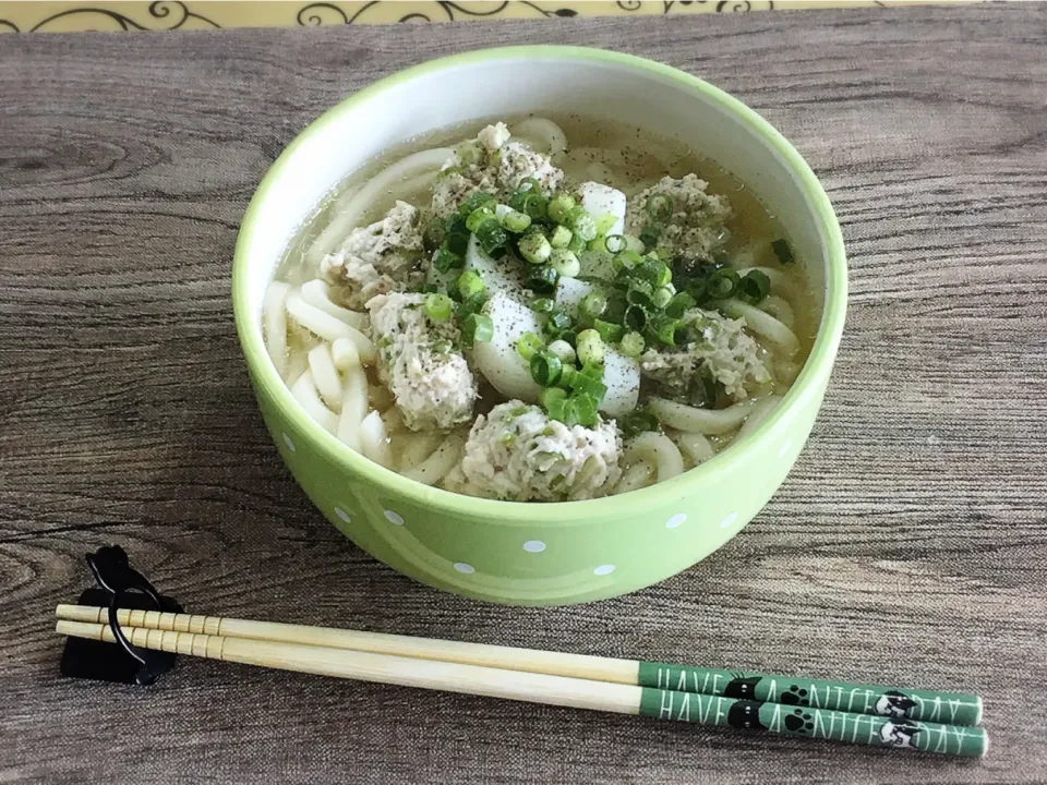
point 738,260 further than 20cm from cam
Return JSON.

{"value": true}

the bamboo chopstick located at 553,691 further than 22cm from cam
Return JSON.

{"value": true}

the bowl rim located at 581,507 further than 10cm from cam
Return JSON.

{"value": true}

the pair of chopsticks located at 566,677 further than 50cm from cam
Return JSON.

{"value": false}

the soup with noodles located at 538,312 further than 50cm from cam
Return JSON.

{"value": false}

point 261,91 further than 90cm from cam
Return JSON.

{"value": false}

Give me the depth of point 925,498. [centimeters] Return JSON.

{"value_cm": 41.4}

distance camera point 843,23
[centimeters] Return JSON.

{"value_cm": 53.8}

